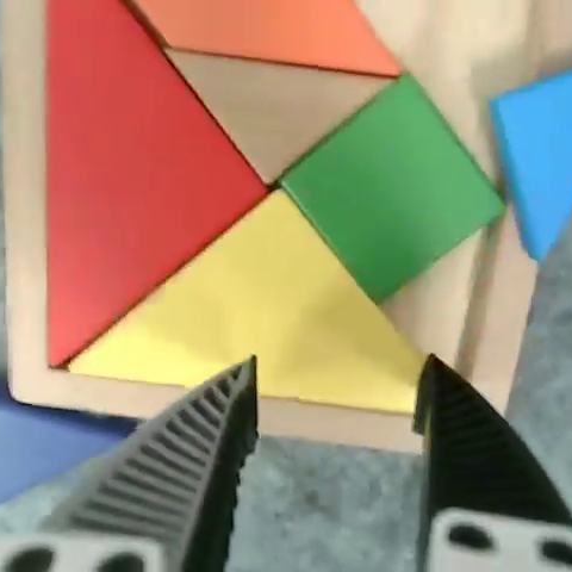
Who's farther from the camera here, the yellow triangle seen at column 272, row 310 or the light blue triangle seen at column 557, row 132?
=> yellow triangle
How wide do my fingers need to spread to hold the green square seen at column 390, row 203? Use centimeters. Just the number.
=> 3.7
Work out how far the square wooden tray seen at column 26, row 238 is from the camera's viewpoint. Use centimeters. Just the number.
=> 12.8
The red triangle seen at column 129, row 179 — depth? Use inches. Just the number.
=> 4.9
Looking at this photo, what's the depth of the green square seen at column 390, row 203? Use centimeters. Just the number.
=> 12.2
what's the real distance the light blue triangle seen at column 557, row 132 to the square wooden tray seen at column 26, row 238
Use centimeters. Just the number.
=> 11.9
